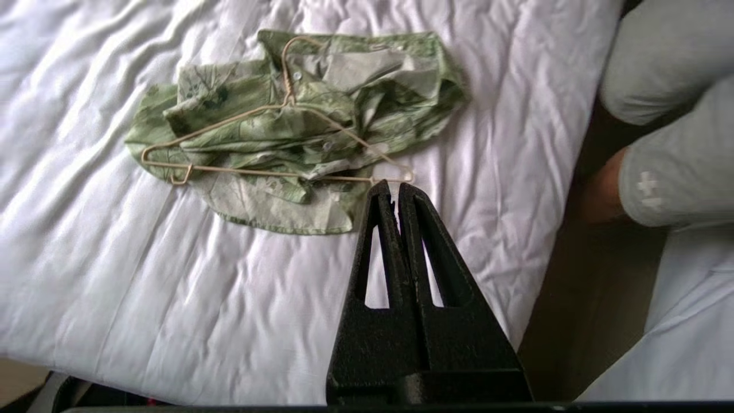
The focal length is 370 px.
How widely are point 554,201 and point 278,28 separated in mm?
566

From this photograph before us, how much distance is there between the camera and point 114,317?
0.508 metres

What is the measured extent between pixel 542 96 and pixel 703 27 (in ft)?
0.769

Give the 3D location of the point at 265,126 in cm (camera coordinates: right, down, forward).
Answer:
(-14.2, -11.4, 51.1)

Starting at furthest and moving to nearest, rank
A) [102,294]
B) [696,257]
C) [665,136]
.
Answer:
[696,257] → [665,136] → [102,294]

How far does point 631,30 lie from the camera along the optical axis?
0.688 meters

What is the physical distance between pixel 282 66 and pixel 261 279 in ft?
1.071

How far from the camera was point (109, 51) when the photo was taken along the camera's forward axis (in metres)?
0.545

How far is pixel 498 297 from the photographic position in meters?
0.619

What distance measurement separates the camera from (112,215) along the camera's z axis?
1.706 ft

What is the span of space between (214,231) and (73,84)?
0.960 ft

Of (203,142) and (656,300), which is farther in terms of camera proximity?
(656,300)

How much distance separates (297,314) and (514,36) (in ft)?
2.070

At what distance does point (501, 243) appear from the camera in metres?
0.629

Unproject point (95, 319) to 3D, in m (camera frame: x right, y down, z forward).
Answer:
(-0.376, 0.152, 0.504)

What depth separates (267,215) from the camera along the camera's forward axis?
56.5 cm

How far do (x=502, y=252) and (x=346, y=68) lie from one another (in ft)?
1.302

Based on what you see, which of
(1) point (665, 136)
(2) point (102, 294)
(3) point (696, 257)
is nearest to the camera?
(2) point (102, 294)

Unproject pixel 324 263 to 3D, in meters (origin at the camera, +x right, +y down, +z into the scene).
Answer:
(-0.069, 0.085, 0.573)

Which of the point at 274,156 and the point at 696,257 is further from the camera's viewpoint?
the point at 696,257

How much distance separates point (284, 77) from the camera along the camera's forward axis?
56.5 centimetres

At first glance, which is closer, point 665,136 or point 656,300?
point 665,136

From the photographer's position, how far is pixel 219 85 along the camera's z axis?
536 millimetres
